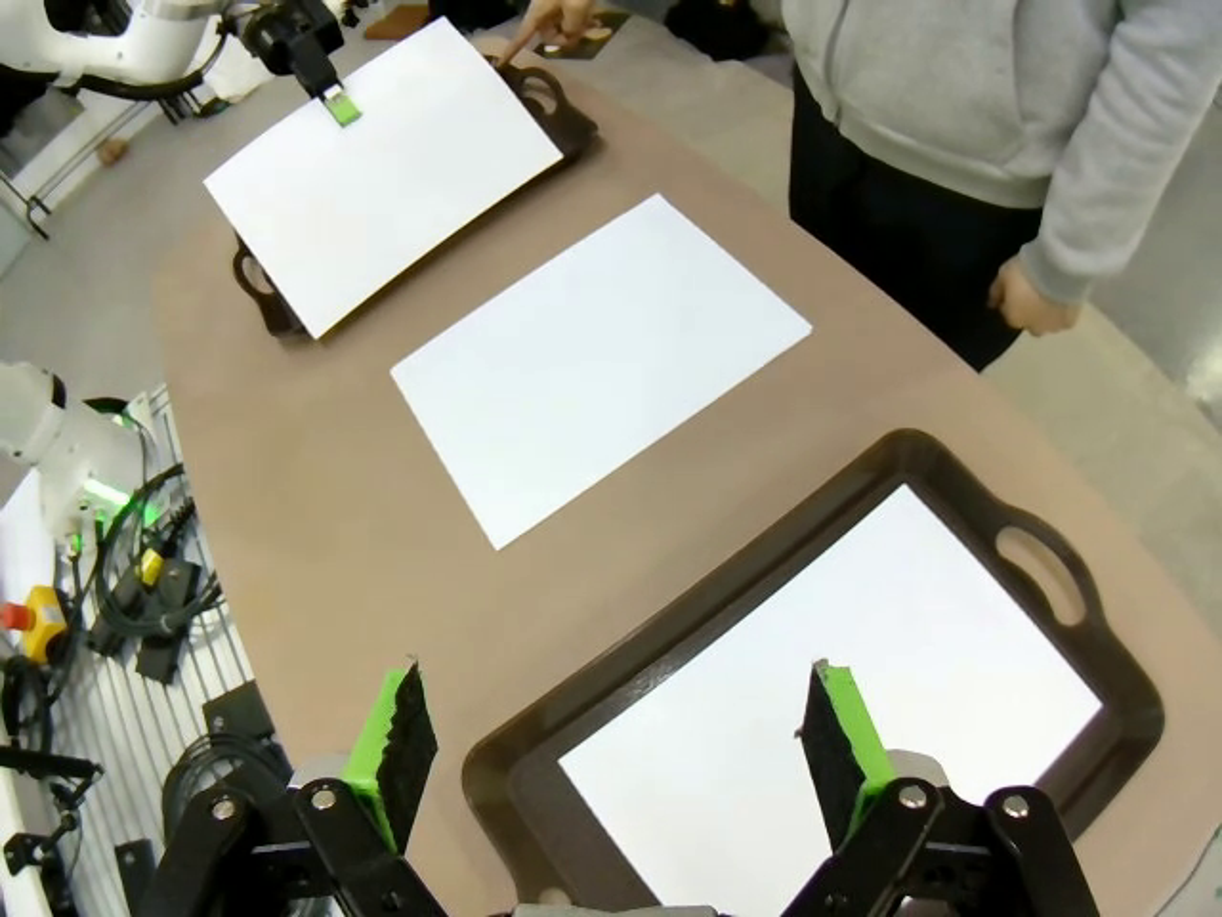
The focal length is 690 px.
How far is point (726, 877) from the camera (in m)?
0.367
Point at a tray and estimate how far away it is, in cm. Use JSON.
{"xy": [554, 845], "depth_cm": 39.5}
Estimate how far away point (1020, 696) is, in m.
0.373
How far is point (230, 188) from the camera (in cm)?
55.4
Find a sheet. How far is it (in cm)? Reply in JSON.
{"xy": [697, 784], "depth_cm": 39.6}
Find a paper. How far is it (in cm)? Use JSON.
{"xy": [642, 323], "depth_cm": 55.4}
